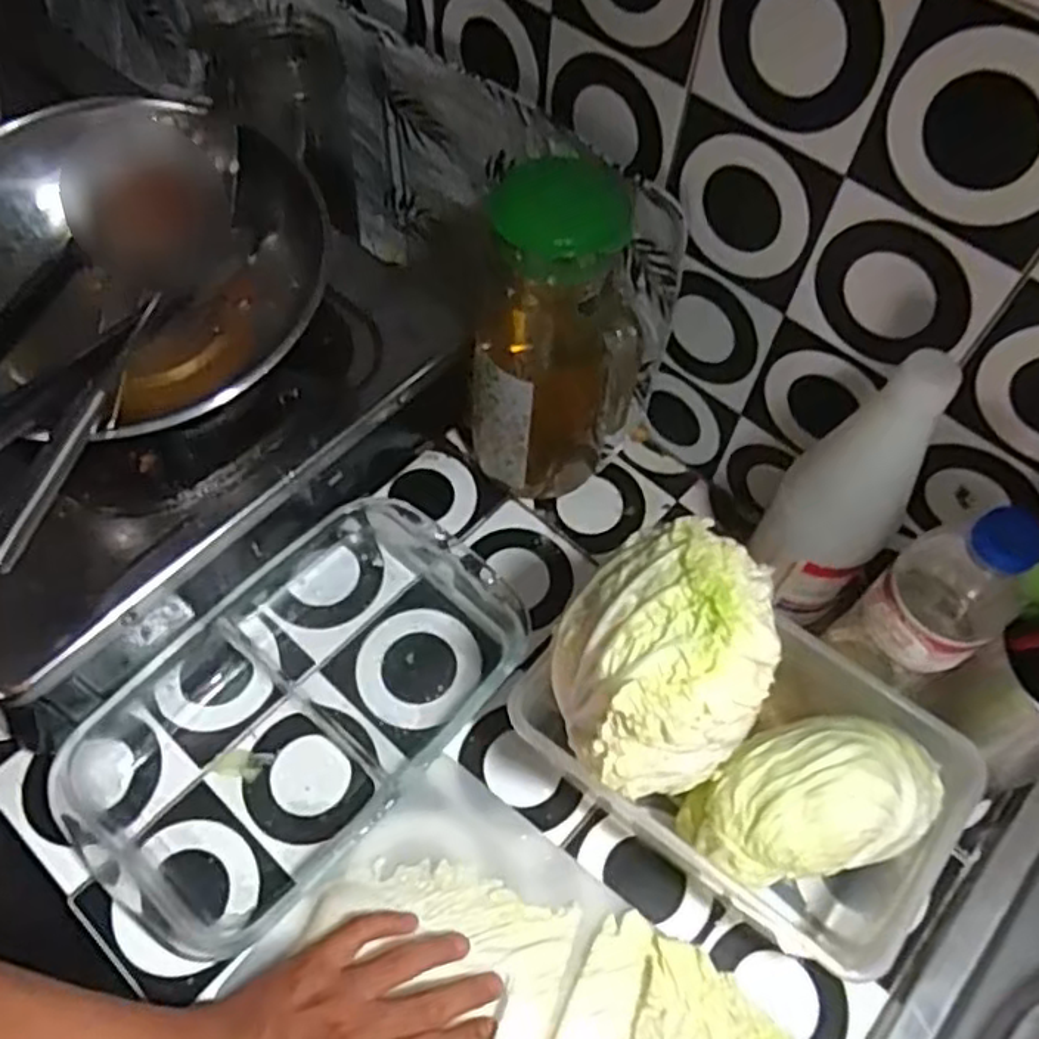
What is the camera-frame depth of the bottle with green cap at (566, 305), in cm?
57.2
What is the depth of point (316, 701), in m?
0.535
